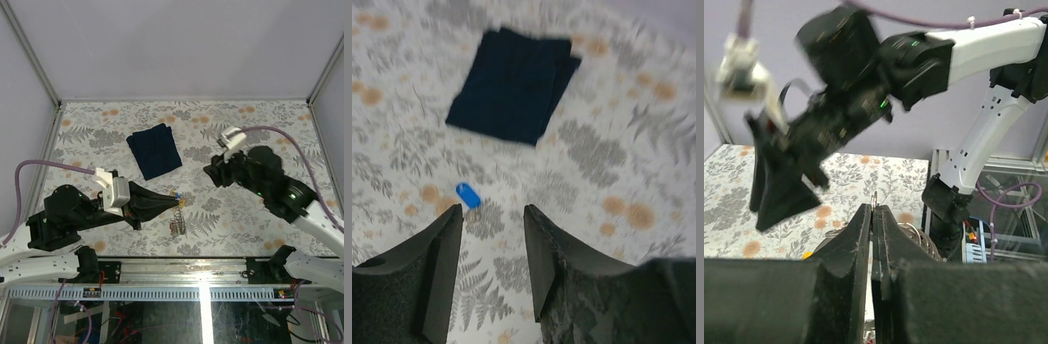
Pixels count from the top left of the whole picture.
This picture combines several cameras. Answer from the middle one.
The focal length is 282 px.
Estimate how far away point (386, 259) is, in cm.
7.7
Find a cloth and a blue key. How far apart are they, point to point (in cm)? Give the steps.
Cloth: pixel (514, 86), depth ~ 46.2 cm
Blue key: pixel (468, 194), depth ~ 42.8 cm
Offset across the image ~ 19.0 cm
Depth offset = 46.2 - 42.8 = 3.4 cm
Total distance = sqrt(offset across the image**2 + depth offset**2) = sqrt(19.0**2 + 3.4**2) = 19.3 cm
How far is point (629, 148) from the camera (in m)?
0.455
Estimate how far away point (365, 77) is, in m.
0.525
